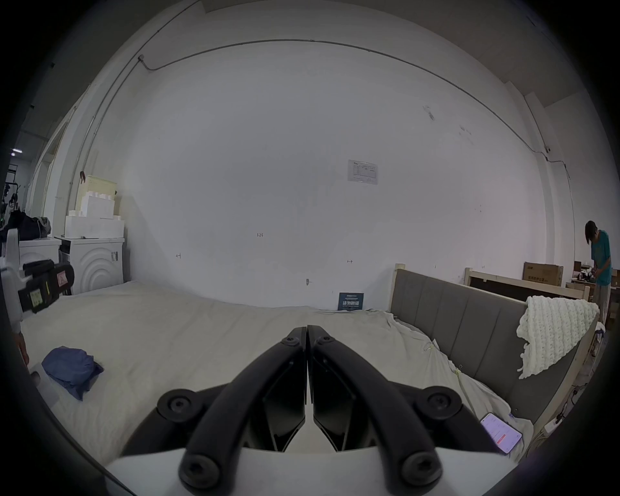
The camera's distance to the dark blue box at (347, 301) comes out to 121cm.
